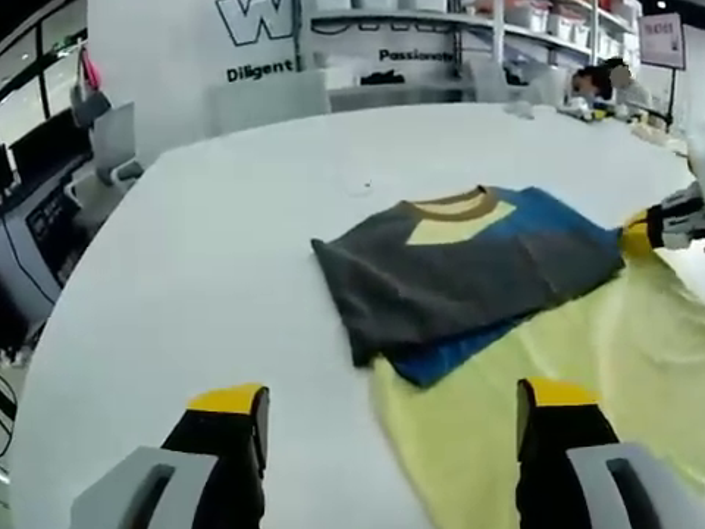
**Work out how far the template sheet at pixel (591, 379) is from the camera's viewpoint.
[1] 20.0 inches
[2] 11.4 inches
[3] 35.2 inches
[4] 6.5 inches**
[4] 6.5 inches

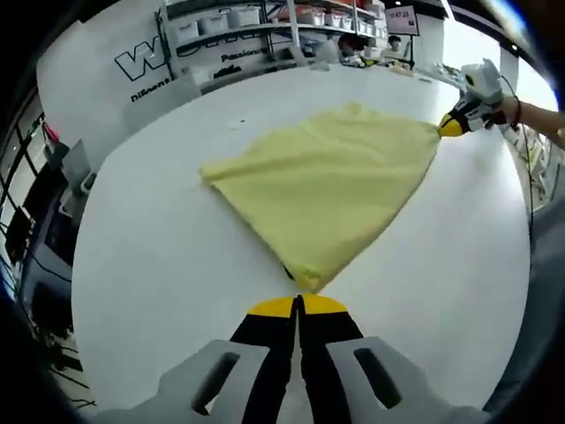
**Work out how far the soft yellow cloth at pixel (327, 181) is from the camera's viewpoint.
[1] 7.7 inches
[2] 15.7 inches
[3] 64.9 inches
[4] 31.9 inches**
[1] 7.7 inches

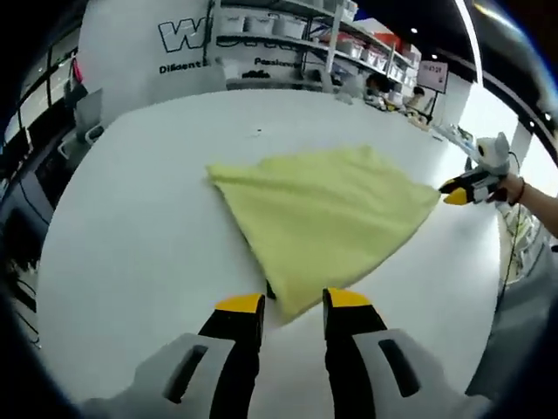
**Work out how far the surface at (398, 144) is from the camera's viewpoint.
[1] 19.4 inches
[2] 38.0 inches**
[1] 19.4 inches

